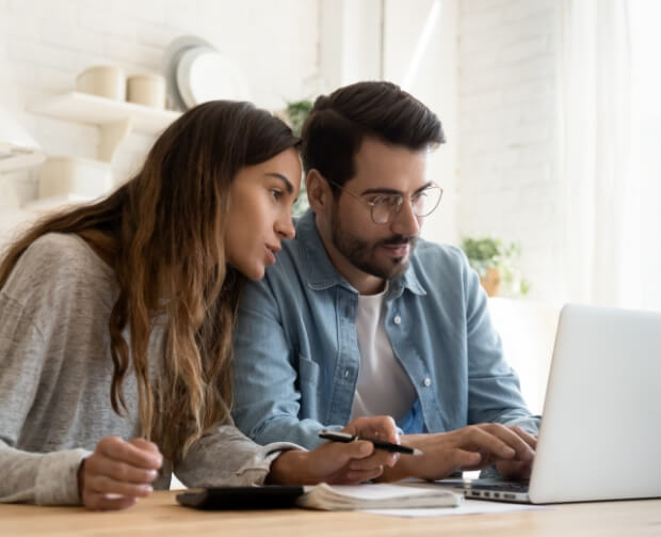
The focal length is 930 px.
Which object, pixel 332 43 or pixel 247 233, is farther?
pixel 332 43

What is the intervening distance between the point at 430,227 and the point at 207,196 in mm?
3050

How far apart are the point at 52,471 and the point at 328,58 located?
12.0ft

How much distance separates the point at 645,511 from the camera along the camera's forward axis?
1141 millimetres

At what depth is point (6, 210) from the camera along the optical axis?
351 centimetres

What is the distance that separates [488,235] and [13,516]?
136 inches

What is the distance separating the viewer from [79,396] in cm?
138

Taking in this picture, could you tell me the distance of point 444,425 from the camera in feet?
5.95

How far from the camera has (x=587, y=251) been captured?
3.93 metres

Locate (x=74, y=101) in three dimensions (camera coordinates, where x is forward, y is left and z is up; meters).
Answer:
(3.47, 0.95, 0.62)

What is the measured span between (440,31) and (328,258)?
3019 millimetres

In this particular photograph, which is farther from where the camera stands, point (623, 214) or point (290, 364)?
point (623, 214)

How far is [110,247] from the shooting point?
1.46 m

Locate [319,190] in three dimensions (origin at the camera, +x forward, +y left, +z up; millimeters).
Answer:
(2016, 24, 168)

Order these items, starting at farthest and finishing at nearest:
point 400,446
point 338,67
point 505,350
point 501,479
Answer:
point 338,67 > point 505,350 > point 501,479 > point 400,446

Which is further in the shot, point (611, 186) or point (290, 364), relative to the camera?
point (611, 186)

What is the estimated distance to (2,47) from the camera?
3.52m

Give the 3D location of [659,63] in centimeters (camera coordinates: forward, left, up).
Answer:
(388, -137, 85)

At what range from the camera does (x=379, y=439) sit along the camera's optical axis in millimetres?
1283

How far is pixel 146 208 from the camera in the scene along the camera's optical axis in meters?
1.51

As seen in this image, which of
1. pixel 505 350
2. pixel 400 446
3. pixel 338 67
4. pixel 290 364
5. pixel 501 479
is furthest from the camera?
pixel 338 67

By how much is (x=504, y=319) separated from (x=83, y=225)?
2.15 metres

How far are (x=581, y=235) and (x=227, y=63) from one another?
65.7 inches
